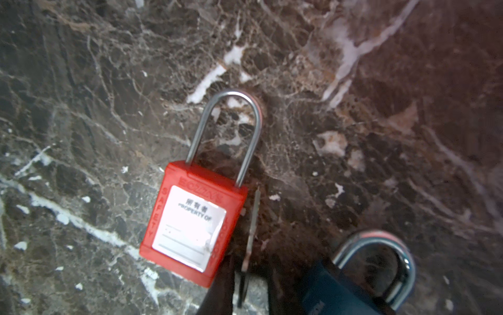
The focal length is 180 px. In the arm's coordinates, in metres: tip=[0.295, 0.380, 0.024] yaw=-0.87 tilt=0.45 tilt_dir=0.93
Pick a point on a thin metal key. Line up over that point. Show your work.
Thin metal key: pixel (251, 226)
Spot straight below the gripper: (247, 263)
Error right in the picture: about 0.003 m
Error up in the picture: about 0.017 m
Picture right, in the arm's axes = (cos(yaw), sin(yaw)) = (cos(-0.87), sin(-0.87)) = (0.645, -0.764)
Picture up, in the arm's axes = (-sin(yaw), cos(yaw)) = (0.764, 0.645)
Move = error right * picture right + error up * picture up = 0.003 * (0.645, -0.764) + 0.017 * (0.764, 0.645) = (0.015, 0.009) m
Goal = tip + move = (0.295, 0.380) + (0.015, 0.009) = (0.310, 0.389) m
Length of the move = sqrt(0.015^2 + 0.009^2) = 0.017 m
Lined up to begin with (within 0.02 m)? 0.017 < 0.02, so yes
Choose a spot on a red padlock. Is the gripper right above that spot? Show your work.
Red padlock: pixel (190, 220)
Spot straight below the gripper: (247, 263)
Error right in the picture: about -0.024 m
Error up in the picture: about 0.026 m
Picture right, in the arm's axes = (cos(yaw), sin(yaw)) = (cos(-0.87), sin(-0.87)) = (0.645, -0.764)
Picture up, in the arm's axes = (-sin(yaw), cos(yaw)) = (0.764, 0.645)
Move = error right * picture right + error up * picture up = -0.024 * (0.645, -0.764) + 0.026 * (0.764, 0.645) = (0.004, 0.035) m
Goal = tip + move = (0.295, 0.380) + (0.004, 0.035) = (0.299, 0.415) m
Length of the move = sqrt(0.004^2 + 0.035^2) = 0.035 m
Lined up (within 0.02 m)? 0.035 >= 0.02, so no
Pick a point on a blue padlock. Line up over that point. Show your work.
Blue padlock: pixel (340, 289)
Spot straight below the gripper: (247, 263)
Error right in the picture: about 0.044 m
Error up in the picture: about -0.005 m
Picture right, in the arm's axes = (cos(yaw), sin(yaw)) = (cos(-0.87), sin(-0.87)) = (0.645, -0.764)
Picture up, in the arm's axes = (-sin(yaw), cos(yaw)) = (0.764, 0.645)
Move = error right * picture right + error up * picture up = 0.044 * (0.645, -0.764) + (-0.005) * (0.764, 0.645) = (0.025, -0.037) m
Goal = tip + move = (0.295, 0.380) + (0.025, -0.037) = (0.320, 0.343) m
Length of the move = sqrt(0.025^2 + (-0.037)^2) = 0.045 m
Lined up to begin with (within 0.02 m)? 0.045 >= 0.02, so no
